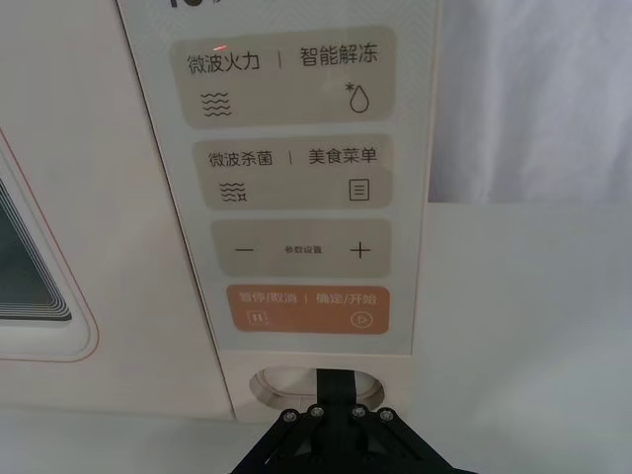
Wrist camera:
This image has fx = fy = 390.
<question>How far from the camera would you say the orange key located at (308, 307) is? I need it in inches. Round it. Answer in JSON.</question>
<answer>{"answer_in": 6}</answer>
<question>what is distance of the spot at pixel (288, 72) to the camera
I need it in inches. Round it. Answer in JSON.</question>
<answer>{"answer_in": 4}</answer>
<question>From the camera, how far is the spot at pixel (471, 140)? I need it in inches. Round it. Answer in JSON.</question>
<answer>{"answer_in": 17}</answer>
<question>does the spot at pixel (188, 442) sit further than 4.2 inches away from the lens
Answer in JSON.</question>
<answer>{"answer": true}</answer>
<question>Does the spot at pixel (109, 306) fall at a range of less than 4 inches from the camera? Answer in JSON.</question>
<answer>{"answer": false}</answer>
<question>the camera and the spot at pixel (303, 221) less than 3 inches apart? Answer in JSON.</question>
<answer>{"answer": false}</answer>
<question>Under 40 inches from the camera, the spot at pixel (580, 195)? Answer in JSON.</question>
<answer>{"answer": true}</answer>
